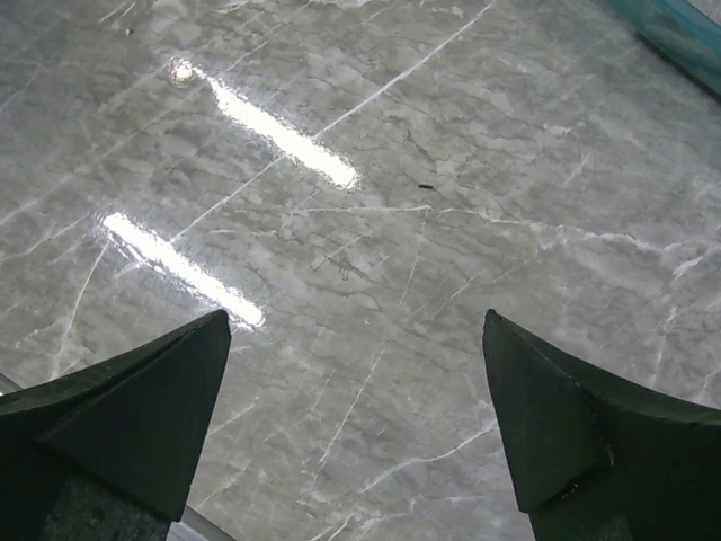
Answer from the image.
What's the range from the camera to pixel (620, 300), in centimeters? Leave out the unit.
29.1
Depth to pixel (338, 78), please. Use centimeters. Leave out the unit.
30.2
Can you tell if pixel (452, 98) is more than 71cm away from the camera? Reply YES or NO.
NO.
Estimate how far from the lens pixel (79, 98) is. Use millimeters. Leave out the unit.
313
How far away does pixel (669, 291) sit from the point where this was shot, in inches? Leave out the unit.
11.4
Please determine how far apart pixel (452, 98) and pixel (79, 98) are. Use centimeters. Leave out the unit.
26.3
